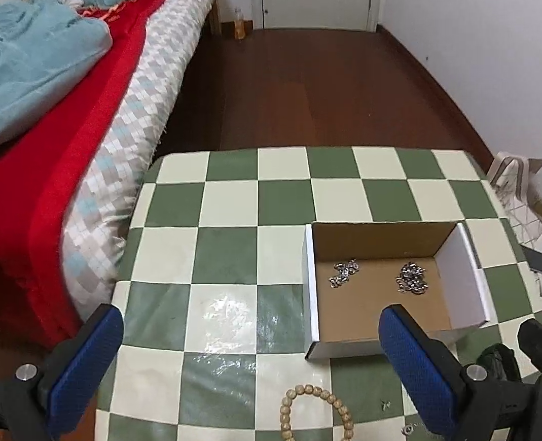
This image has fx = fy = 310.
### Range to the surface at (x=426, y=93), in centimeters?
144.9

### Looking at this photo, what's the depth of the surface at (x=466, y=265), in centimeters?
28.7

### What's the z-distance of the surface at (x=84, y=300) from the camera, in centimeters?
36.7

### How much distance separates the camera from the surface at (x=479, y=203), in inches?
16.4

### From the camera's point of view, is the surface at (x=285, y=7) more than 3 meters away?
No.

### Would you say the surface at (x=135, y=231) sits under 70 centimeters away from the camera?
Yes.

